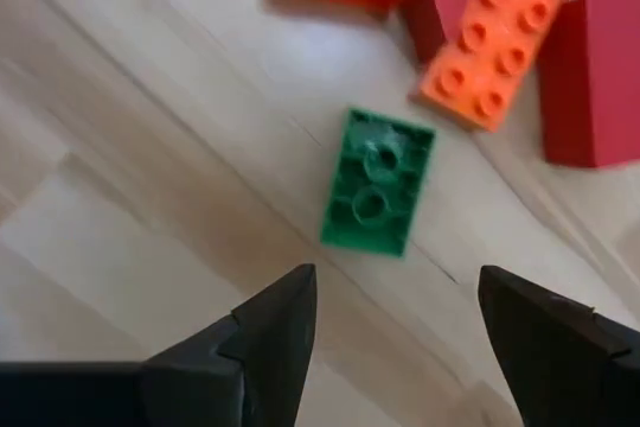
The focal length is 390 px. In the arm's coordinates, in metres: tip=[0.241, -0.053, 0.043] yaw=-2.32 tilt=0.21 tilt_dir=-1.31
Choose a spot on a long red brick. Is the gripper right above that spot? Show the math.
Long red brick: pixel (601, 81)
Going straight down, the gripper lands at: (387, 250)
Gap right in the image ≈ 0.073 m
Gap up in the image ≈ 0.060 m
Image right, in the arm's axes = (cos(yaw), sin(yaw)) = (cos(-2.32), sin(-2.32)) = (-0.681, -0.732)
Image up, in the arm's axes = (-sin(yaw), cos(yaw)) = (0.732, -0.681)
Move = gap right × image right + gap up × image up = 0.073 × (-0.681, -0.732) + 0.060 × (0.732, -0.681) = (-0.006, -0.094) m
Target = tip + move = (0.241, -0.053) + (-0.006, -0.094) = (0.235, -0.147) m
Distance to move = √((-0.006)² + (-0.094)²) = 0.094 m
Lined up (within 0.02 m)? 0.094 ≥ 0.02, so no
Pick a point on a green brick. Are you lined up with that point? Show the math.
Green brick: pixel (378, 182)
Going straight down, the gripper lands at: (387, 250)
Gap right in the image ≈ -0.003 m
Gap up in the image ≈ 0.024 m
Image right, in the arm's axes = (cos(yaw), sin(yaw)) = (cos(-2.32), sin(-2.32)) = (-0.681, -0.732)
Image up, in the arm's axes = (-sin(yaw), cos(yaw)) = (0.732, -0.681)
Move = gap right × image right + gap up × image up = -0.003 × (-0.681, -0.732) + 0.024 × (0.732, -0.681) = (0.020, -0.014) m
Target = tip + move = (0.241, -0.053) + (0.020, -0.014) = (0.261, -0.067) m
Distance to move = √(0.020² + (-0.014)²) = 0.024 m
Lined up (within 0.02 m)? 0.024 ≥ 0.02, so no
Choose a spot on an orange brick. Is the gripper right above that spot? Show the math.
Orange brick: pixel (492, 59)
Going straight down, the gripper lands at: (387, 250)
Gap right in the image ≈ 0.035 m
Gap up in the image ≈ 0.067 m
Image right, in the arm's axes = (cos(yaw), sin(yaw)) = (cos(-2.32), sin(-2.32)) = (-0.681, -0.732)
Image up, in the arm's axes = (-sin(yaw), cos(yaw)) = (0.732, -0.681)
Move = gap right × image right + gap up × image up = 0.035 × (-0.681, -0.732) + 0.067 × (0.732, -0.681) = (0.025, -0.071) m
Target = tip + move = (0.241, -0.053) + (0.025, -0.071) = (0.266, -0.124) m
Distance to move = √(0.025² + (-0.071)²) = 0.075 m
Lined up (within 0.02 m)? 0.075 ≥ 0.02, so no
